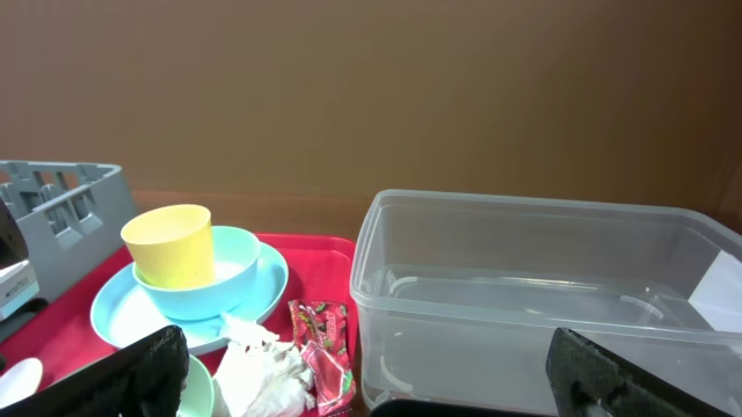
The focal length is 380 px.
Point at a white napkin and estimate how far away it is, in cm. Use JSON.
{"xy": [263, 378], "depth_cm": 27.1}
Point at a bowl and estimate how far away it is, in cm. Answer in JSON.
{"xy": [199, 302], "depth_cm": 33.0}
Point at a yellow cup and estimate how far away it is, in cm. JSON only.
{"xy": [166, 235], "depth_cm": 33.1}
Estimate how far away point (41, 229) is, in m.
0.373
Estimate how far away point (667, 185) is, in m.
0.575
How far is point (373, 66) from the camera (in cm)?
54.1
